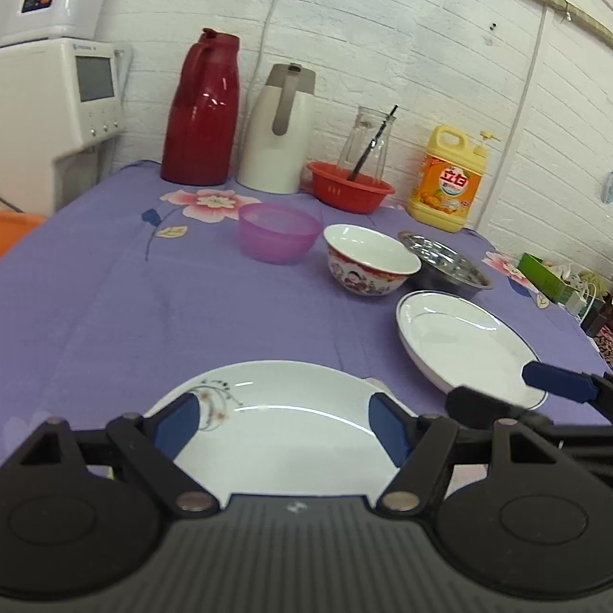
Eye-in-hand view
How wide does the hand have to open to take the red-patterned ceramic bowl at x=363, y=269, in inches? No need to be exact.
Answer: 3 in, roughly.
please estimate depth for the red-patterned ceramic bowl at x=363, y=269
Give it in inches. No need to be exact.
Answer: Roughly 14 in from the viewpoint.
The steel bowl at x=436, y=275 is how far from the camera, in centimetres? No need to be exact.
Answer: Estimated at 39 cm.
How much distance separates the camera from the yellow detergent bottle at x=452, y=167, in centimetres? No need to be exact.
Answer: It's 69 cm away.
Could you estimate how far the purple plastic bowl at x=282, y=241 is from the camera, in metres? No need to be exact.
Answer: About 0.38 m from the camera.
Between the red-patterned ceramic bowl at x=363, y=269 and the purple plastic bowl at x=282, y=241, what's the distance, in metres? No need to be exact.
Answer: Just about 0.09 m.
